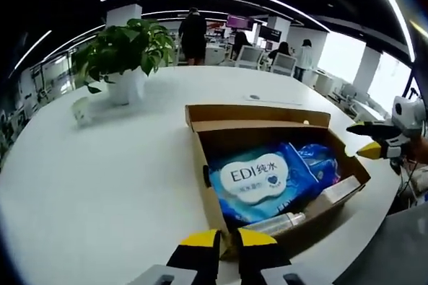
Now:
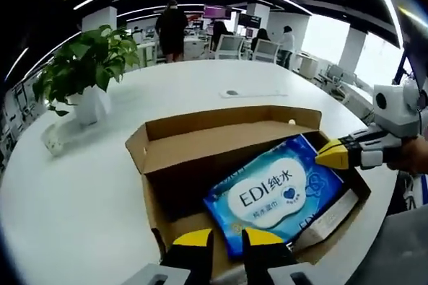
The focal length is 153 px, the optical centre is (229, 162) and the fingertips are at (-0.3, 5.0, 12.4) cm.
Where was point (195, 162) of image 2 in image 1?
[231, 134]
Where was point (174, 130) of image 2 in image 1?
[211, 117]
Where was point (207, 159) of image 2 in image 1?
[240, 133]
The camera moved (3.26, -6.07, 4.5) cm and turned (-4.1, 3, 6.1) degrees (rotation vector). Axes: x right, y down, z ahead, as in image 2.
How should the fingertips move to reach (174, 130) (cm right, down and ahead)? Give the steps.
Same point in image 1: (211, 117)
Lens distortion: small
Corrected for the turn = (211, 117) rotated by (4.1, -3, -6.1) degrees = (197, 107)
Parallax in x = 197 − 174 = 23 px
Pixels from centre = 197 − 229 = -32 px
Depth = (focal length × move right − pixels from centre × move ahead) / parallax = (153 × 3.26 − (-32) × 4.5) / 23 = (498.78 − (-144)) / 23 = 642.78 / 23 = 27.9 cm
Right of the camera ≈ -10.7 cm
Down from the camera ≈ -6.2 cm
From the fingertips = (right, down, depth) − fingertips = (-10.7, -6.2, 27.9) − (-0.3, 5.0, 12.4) = (-10.4, -11.2, 15.5) cm
Would closing now pinch that exact spot? no
